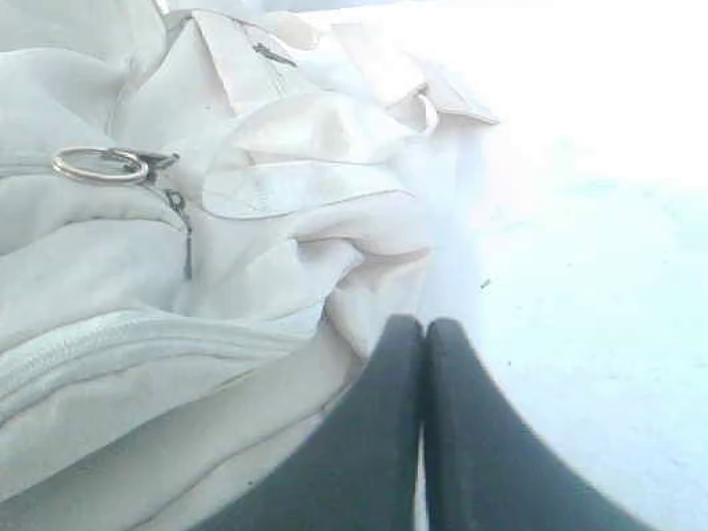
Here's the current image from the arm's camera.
Question: Looking at the gripper, is the bag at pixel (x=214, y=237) off to its left or its right? Return JSON.
Answer: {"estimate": "left"}

Question: how far till the fingertips are even with the bag
Measure in mm. Return JSON.
Answer: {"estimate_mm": 165}

